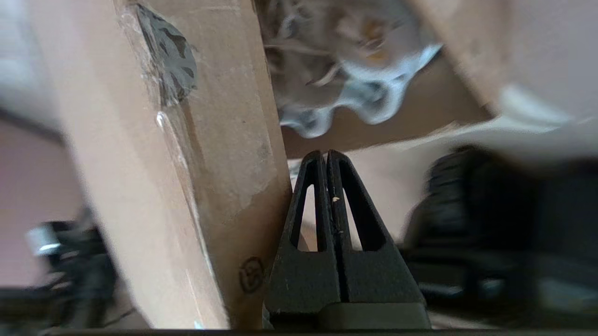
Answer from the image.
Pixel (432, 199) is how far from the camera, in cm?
42.4

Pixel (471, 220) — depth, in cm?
38.2

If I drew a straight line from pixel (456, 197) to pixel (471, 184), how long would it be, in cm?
2.8

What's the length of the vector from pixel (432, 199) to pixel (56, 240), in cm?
52.0

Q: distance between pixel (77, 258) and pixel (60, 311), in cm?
6.2

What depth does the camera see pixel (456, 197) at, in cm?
39.8

